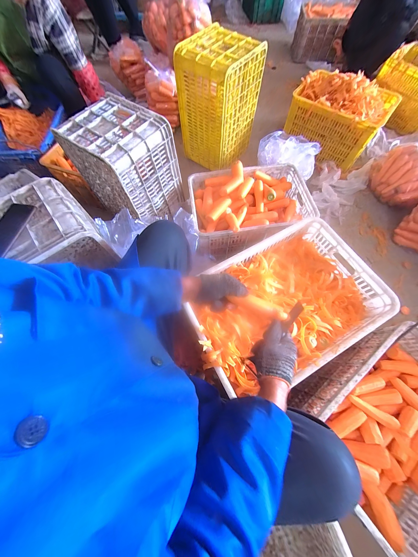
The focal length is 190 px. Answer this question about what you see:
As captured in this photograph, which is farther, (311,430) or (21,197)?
(21,197)

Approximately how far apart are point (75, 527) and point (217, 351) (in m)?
0.441

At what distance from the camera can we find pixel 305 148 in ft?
3.007

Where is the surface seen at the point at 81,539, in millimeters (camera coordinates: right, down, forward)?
(-83, 170, 123)

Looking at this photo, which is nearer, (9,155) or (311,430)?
(311,430)

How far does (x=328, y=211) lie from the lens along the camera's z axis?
1.161 metres

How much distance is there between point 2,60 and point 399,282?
2.463m

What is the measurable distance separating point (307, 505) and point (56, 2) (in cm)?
206.0

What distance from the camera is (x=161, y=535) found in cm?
15.3

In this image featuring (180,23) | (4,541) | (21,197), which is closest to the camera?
(4,541)

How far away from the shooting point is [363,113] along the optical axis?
1.072 metres

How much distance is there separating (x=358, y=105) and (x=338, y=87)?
0.164 m

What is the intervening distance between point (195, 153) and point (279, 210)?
29.05 inches

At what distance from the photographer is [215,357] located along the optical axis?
0.546m

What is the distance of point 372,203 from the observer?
119.0cm

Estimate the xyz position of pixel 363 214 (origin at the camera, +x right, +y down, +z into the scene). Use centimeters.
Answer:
(94.0, -39.2, 115.5)

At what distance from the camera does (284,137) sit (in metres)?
0.946

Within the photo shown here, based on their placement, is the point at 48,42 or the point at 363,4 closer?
the point at 48,42

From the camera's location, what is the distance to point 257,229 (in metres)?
0.793

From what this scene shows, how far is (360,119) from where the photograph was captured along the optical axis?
1.048m

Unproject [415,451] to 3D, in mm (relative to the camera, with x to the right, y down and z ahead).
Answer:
(593, 496, 543)

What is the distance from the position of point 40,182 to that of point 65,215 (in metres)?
0.168

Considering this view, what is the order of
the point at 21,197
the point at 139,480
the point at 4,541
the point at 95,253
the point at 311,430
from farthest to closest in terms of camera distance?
the point at 95,253 → the point at 21,197 → the point at 311,430 → the point at 139,480 → the point at 4,541
